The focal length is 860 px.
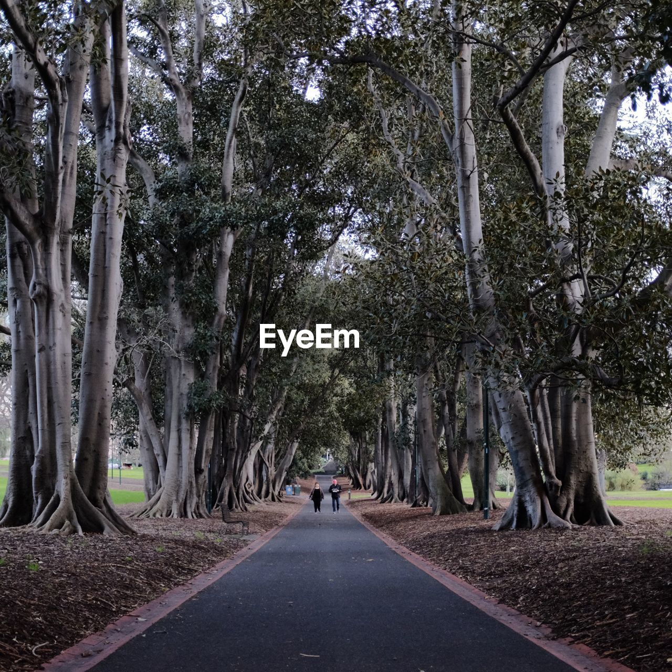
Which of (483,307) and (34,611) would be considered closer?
(34,611)

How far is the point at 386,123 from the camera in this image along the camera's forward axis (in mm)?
21438

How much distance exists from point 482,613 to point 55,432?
30.4 feet

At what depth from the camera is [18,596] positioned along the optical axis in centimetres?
805

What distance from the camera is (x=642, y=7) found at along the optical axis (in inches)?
425

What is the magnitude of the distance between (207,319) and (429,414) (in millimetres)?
8061

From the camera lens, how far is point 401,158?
2130 centimetres

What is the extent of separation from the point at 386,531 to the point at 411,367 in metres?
8.06

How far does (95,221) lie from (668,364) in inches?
435

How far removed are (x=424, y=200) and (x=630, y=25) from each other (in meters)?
8.53

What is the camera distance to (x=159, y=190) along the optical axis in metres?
24.3

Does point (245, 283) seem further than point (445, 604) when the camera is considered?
Yes

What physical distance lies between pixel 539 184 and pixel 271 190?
12902mm

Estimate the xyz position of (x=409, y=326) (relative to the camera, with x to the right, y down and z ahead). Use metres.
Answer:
(1.39, -0.18, 16.25)

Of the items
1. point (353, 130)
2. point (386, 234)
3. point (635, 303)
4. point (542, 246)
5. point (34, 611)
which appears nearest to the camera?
point (34, 611)

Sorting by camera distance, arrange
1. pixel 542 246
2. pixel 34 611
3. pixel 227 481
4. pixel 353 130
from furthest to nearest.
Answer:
pixel 227 481 > pixel 353 130 > pixel 542 246 > pixel 34 611

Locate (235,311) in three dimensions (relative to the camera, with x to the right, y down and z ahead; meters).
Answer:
(-3.71, -0.91, 31.95)

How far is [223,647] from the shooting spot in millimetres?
7133

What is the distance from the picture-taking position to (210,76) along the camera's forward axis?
26688 millimetres

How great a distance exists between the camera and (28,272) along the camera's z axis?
55.4ft

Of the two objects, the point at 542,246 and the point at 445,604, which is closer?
the point at 445,604

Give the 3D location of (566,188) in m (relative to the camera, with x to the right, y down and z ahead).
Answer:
(3.87, -2.47, 14.47)

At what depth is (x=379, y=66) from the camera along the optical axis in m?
16.7
